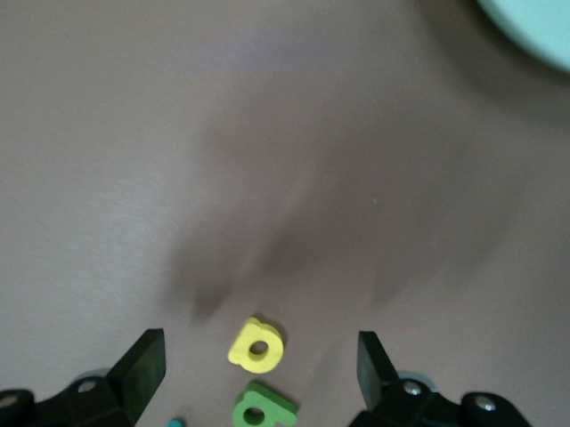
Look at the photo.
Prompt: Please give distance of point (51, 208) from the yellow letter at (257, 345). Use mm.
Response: about 123 mm

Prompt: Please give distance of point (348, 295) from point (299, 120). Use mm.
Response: about 94 mm

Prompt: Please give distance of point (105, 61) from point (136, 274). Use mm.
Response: about 102 mm

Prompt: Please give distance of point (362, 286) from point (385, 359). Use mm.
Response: about 61 mm

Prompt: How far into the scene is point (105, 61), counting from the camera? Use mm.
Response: about 157 mm

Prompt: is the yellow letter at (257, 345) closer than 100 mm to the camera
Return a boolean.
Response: false

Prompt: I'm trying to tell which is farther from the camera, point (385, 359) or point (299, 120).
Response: point (299, 120)

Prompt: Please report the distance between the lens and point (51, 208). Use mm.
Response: about 164 mm

